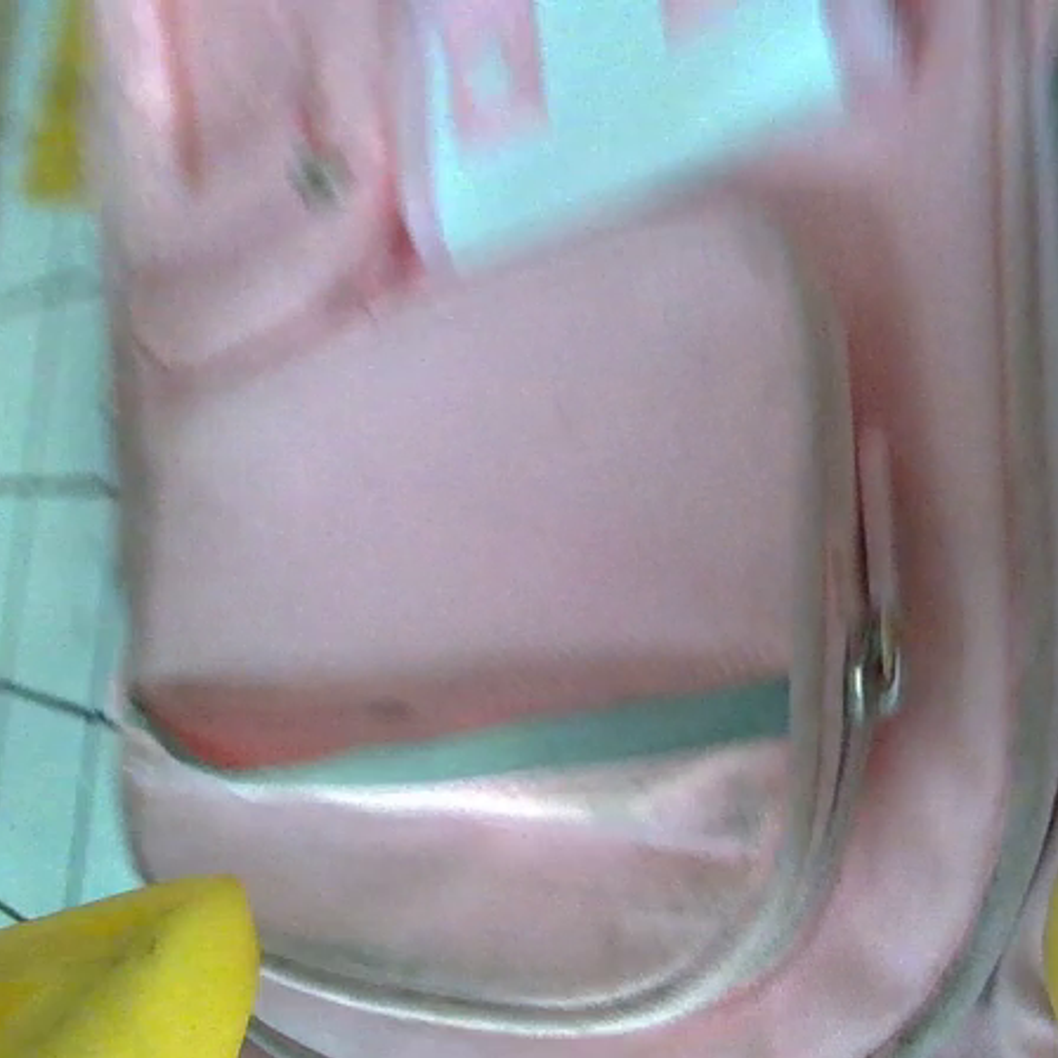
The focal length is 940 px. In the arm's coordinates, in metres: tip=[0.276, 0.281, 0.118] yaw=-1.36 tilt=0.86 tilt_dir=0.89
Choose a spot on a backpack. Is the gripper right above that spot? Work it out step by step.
Backpack: at (742, 466)
Where the gripper would land: (898, 849)
Offset right in the picture: about -0.017 m
Offset up in the picture: about 0.061 m
Picture right, in the arm's axes = (cos(yaw), sin(yaw)) = (cos(-1.36), sin(-1.36)) = (0.209, -0.978)
Picture up, in the arm's axes = (-sin(yaw), cos(yaw)) = (0.978, 0.209)
Move = offset right * picture right + offset up * picture up = -0.017 * (0.209, -0.978) + 0.061 * (0.978, 0.209) = (0.056, 0.029) m
Target = tip + move = (0.276, 0.281) + (0.056, 0.029) = (0.332, 0.310) m
Length of the move = sqrt(0.056^2 + 0.029^2) = 0.063 m
Lined up (within 0.02 m)? 0.063 >= 0.02, so no
